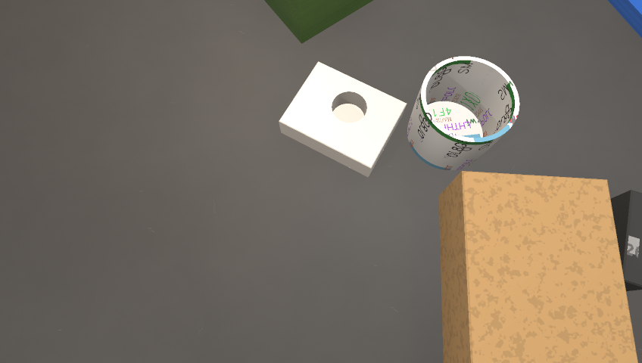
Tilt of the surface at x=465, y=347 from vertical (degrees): 0
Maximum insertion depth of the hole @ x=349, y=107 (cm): 1.6
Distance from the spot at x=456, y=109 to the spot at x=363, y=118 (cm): 6.9
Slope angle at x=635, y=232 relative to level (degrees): 0
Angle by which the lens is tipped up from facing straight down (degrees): 19
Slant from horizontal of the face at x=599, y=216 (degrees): 0
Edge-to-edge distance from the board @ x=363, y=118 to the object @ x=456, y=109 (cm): 0.5
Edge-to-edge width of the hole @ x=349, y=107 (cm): 2.3
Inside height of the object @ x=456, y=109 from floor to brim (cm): 4.6
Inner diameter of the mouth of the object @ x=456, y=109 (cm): 5.1
